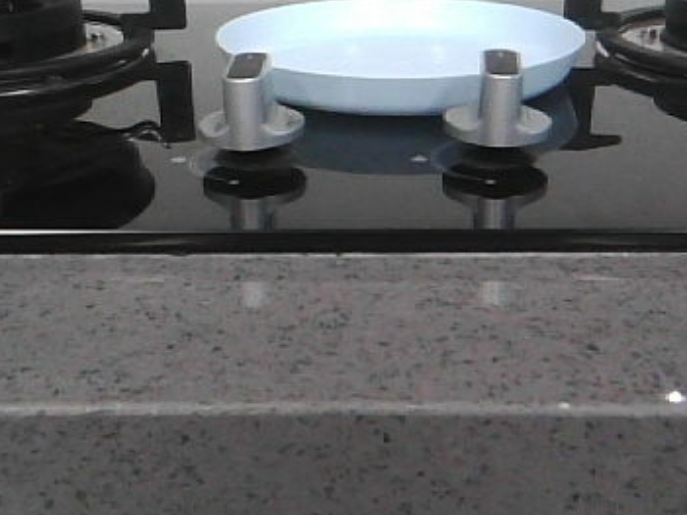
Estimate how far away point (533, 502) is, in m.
0.242
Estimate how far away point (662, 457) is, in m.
0.237
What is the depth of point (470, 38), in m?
0.553
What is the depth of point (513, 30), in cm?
53.4
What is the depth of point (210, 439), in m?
0.237
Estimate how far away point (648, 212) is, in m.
0.850
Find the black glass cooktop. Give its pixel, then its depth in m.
(361, 183), 0.861 m
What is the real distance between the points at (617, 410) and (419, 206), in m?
0.630
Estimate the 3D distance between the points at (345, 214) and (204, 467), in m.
0.635
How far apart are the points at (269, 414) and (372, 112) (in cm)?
20.9
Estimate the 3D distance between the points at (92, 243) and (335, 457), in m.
0.123
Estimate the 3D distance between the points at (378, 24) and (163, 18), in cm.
12.4
